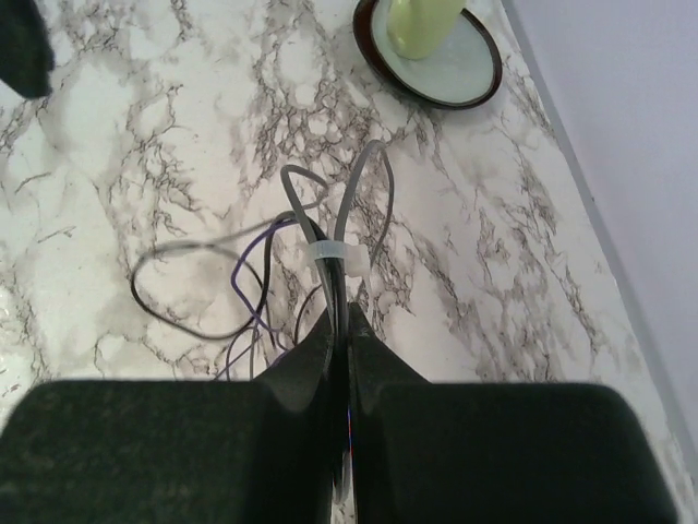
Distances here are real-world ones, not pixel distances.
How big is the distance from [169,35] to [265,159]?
0.591 feet

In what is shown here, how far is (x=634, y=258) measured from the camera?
528 millimetres

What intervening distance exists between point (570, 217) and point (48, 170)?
0.56 meters

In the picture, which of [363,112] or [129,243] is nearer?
[129,243]

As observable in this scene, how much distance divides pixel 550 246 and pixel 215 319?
383mm

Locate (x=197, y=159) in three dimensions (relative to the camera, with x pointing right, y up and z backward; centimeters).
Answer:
(-14.8, 10.0, -41.2)

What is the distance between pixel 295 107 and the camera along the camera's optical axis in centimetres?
46.9

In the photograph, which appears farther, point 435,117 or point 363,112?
point 435,117

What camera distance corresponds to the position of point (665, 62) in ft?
1.60

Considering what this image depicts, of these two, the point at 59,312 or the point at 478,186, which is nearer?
the point at 59,312

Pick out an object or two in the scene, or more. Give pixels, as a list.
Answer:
- wires (339,286)

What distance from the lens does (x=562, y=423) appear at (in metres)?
0.03

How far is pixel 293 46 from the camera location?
502 millimetres

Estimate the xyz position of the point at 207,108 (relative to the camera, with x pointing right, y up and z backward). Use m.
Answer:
(-0.147, 0.159, -0.437)

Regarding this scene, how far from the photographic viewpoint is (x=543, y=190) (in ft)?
1.75

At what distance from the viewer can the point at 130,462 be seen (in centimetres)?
3.0

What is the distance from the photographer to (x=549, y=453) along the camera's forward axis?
0.099 ft

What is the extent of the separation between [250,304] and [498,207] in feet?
1.01
